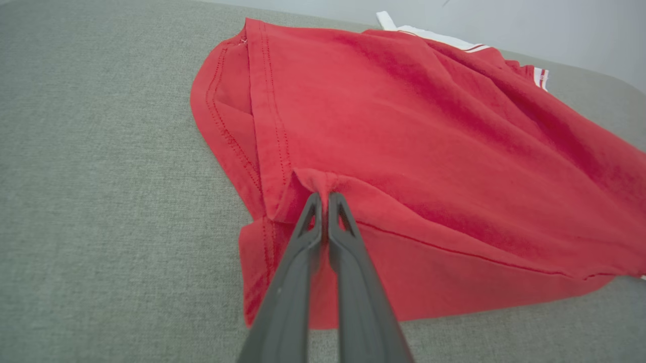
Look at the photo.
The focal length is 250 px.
Operator: So how far is the surface at x=522, y=213 from the surface at x=63, y=316? I need it in meters. Roughly is fine.
Robot: 0.27 metres
Operator: Estimate, in the real 3D scene, the distance from the surface at x=266, y=205 to the surface at x=537, y=108. I need it in meters. Roughly is fine.
Robot: 0.25 metres
Operator: closer one? the surface at x=522, y=213 / the surface at x=537, y=108
Robot: the surface at x=522, y=213
Operator: Which object lies further away from the lens, the surface at x=283, y=22 or the surface at x=166, y=224?
Robot: the surface at x=283, y=22
Operator: Estimate how far from the lens the surface at x=266, y=205 is. I need it in meters. Roughly is fine.
Robot: 0.13 metres
